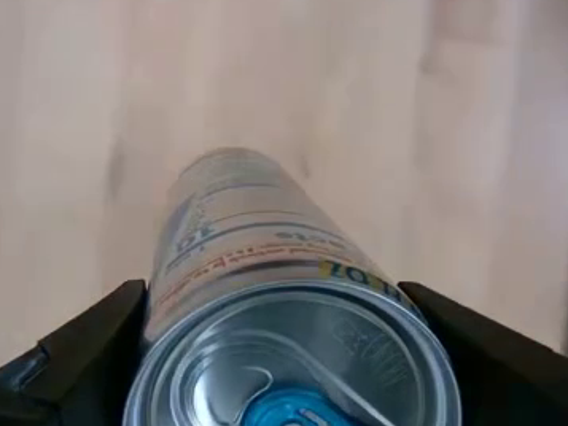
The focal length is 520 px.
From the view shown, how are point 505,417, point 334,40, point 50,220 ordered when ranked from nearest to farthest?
point 505,417, point 50,220, point 334,40

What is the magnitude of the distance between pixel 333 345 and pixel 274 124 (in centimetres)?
17.9

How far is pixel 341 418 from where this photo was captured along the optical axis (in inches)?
3.08

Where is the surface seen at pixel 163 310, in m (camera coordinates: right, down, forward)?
(-0.019, 0.015, 0.079)

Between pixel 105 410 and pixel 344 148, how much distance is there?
0.655 feet

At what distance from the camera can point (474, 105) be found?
266 mm

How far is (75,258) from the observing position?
9.08 inches

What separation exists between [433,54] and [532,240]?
0.344ft

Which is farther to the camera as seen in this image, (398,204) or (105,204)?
(398,204)

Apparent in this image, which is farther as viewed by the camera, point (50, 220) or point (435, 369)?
point (50, 220)

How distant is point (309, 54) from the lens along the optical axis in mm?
249

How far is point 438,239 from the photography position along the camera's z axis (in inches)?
10.47

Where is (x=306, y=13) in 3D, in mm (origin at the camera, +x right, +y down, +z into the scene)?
(10, -94, 248)

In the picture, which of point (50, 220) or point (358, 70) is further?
point (358, 70)

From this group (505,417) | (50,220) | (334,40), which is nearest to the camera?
(505,417)

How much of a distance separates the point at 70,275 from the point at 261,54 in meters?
0.138

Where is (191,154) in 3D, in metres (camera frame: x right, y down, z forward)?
(-0.044, -0.027, 0.239)

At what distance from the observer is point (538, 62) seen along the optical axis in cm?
27.2

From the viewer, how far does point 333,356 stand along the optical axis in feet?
0.260

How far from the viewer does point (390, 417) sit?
0.082 meters

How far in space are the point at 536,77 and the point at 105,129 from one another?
0.211 m

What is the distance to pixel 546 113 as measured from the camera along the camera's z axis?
0.899 feet

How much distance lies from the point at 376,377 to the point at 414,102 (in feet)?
0.661
